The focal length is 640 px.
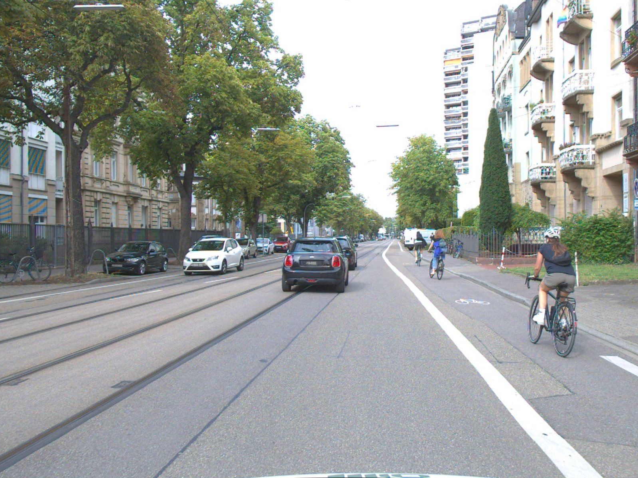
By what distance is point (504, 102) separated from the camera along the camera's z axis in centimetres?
5267

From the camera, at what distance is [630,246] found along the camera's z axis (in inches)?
1013

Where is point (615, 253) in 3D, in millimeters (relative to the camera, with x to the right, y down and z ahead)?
(12127, 554, 25877)

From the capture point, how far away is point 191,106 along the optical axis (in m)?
30.6

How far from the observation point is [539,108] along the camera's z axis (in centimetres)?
3881

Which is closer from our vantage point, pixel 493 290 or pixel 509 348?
pixel 509 348

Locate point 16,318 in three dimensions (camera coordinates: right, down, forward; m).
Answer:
(-5.63, 1.42, 12.23)

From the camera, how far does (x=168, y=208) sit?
62.6m

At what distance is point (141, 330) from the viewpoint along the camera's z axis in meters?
10.5

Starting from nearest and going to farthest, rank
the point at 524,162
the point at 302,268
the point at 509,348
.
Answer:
the point at 509,348
the point at 302,268
the point at 524,162

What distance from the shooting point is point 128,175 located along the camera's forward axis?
5328 centimetres

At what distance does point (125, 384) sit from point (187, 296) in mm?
9732

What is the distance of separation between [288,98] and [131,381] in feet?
104

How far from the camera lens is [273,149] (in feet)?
170

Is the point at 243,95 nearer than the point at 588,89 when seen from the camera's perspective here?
No

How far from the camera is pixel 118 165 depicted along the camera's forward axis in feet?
171

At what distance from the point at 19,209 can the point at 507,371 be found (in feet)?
121

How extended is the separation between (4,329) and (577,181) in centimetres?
2952

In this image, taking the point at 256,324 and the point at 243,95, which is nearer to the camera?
the point at 256,324

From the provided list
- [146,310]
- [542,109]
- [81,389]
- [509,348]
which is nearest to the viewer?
[81,389]

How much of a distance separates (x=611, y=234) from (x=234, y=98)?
1822cm

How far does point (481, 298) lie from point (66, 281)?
15.0m

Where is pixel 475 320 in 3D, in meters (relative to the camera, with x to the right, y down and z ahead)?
(2.91, 1.45, 11.93)
